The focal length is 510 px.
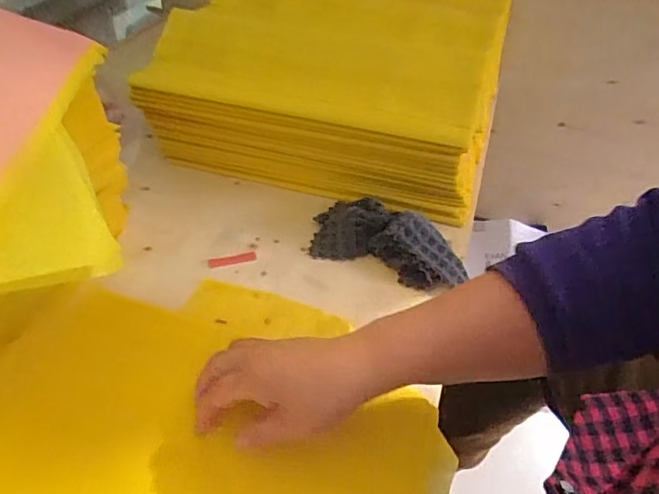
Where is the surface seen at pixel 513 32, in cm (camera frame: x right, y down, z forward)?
(28.3, -33.1, 78.1)

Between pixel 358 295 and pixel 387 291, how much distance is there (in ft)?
0.10

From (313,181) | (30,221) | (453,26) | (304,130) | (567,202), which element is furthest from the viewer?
(567,202)

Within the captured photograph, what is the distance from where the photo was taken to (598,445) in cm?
42.4

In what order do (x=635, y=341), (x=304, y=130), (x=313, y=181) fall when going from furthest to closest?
(x=313, y=181), (x=304, y=130), (x=635, y=341)

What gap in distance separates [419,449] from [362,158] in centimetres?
29.2

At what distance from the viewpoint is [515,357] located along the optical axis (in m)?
0.33

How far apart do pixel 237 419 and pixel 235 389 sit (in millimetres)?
22

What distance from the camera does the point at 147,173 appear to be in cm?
61.2

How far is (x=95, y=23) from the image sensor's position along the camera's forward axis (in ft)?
3.15

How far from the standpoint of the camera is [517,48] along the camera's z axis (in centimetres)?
79.7

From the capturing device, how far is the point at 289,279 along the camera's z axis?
504mm

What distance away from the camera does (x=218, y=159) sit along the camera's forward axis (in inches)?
24.00

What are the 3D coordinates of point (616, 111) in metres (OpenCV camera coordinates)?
(0.479, -0.227, 0.847)

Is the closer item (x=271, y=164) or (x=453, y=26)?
(x=271, y=164)

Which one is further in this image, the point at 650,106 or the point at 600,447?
the point at 650,106

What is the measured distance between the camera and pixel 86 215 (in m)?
0.30

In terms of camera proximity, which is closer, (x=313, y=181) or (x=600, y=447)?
(x=600, y=447)

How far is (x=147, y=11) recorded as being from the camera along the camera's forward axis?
1.01 meters

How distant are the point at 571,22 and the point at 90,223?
769 millimetres

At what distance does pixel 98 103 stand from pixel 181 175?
16.3 cm

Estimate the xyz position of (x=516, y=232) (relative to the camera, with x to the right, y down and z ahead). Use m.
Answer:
(0.354, -0.028, 0.964)

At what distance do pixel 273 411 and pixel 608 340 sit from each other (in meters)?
0.23
